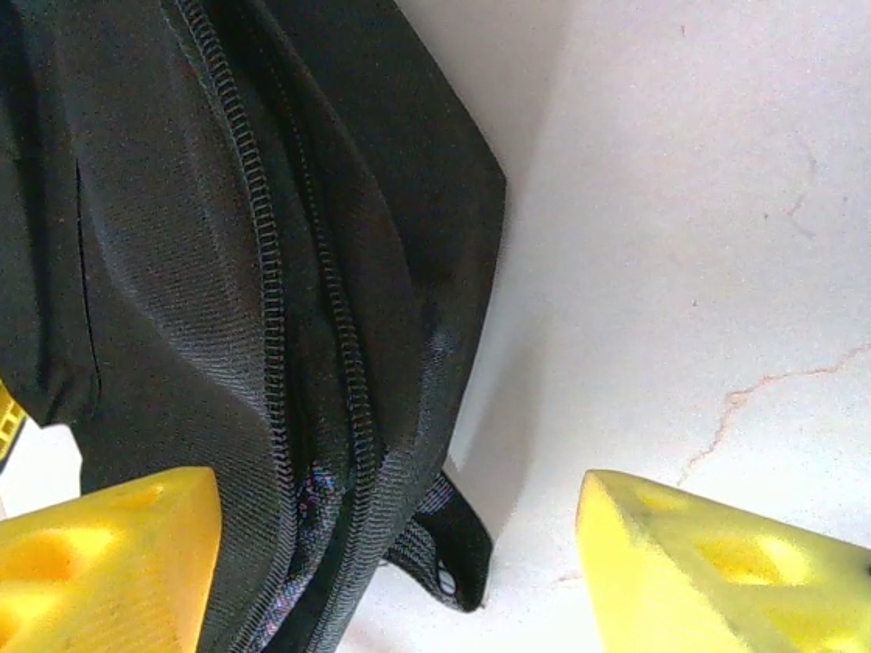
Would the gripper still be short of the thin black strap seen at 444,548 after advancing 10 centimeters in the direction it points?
no
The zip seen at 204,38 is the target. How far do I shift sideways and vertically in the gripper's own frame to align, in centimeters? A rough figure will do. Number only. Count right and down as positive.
(-4, -6)
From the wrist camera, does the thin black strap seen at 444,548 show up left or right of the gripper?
right
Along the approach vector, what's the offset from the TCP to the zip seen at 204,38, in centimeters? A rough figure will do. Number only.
6
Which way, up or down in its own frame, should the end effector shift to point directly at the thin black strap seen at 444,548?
down
